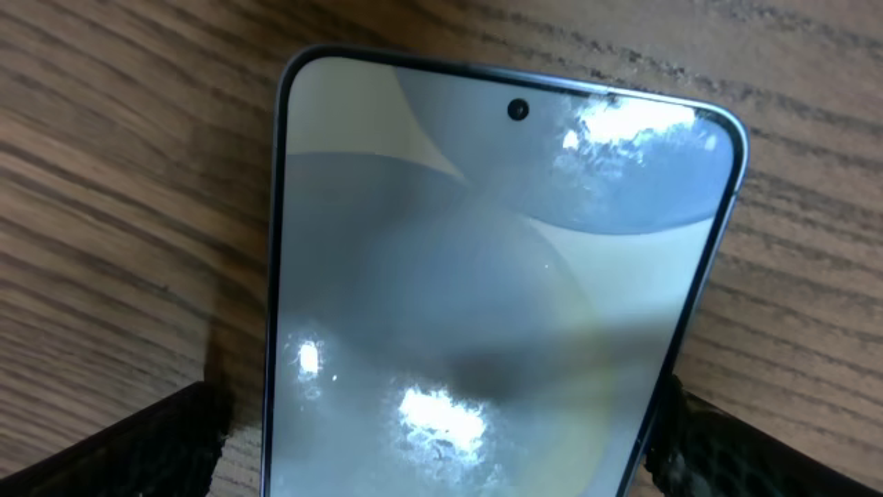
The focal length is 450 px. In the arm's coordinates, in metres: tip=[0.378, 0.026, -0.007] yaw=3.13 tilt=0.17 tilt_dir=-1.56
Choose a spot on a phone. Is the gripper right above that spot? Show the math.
Phone: pixel (504, 199)
Where the gripper would land: (437, 407)
Error right in the picture ≈ 0.010 m
Error up in the picture ≈ 0.045 m
Picture right, in the arm's axes = (cos(yaw), sin(yaw)) = (cos(3.13), sin(3.13)) = (-1.000, 0.012)
Picture up, in the arm's axes = (-sin(yaw), cos(yaw)) = (-0.012, -1.000)
Move = error right × picture right + error up × picture up = 0.010 × (-1.000, 0.012) + 0.045 × (-0.012, -1.000) = (-0.011, -0.045) m
New position = tip + move = (0.378, 0.026) + (-0.011, -0.045) = (0.367, -0.019) m
Distance to move = √((-0.011)² + (-0.045)²) = 0.046 m
Lined up (within 0.02 m)? 0.046 ≥ 0.02, so no
